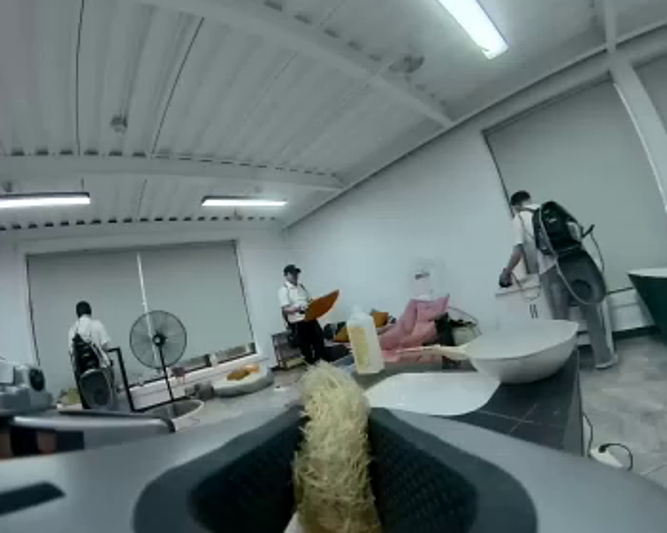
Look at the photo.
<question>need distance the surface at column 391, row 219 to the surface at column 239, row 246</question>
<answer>2.96 m</answer>
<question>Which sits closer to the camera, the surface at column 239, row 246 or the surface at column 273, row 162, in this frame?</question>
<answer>the surface at column 273, row 162</answer>
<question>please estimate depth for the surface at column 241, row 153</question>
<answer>3.21 m</answer>
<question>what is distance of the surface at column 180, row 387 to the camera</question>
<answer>3.86 m</answer>
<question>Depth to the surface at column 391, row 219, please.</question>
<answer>4.11 m</answer>
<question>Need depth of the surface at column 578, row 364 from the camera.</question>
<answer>0.58 m</answer>
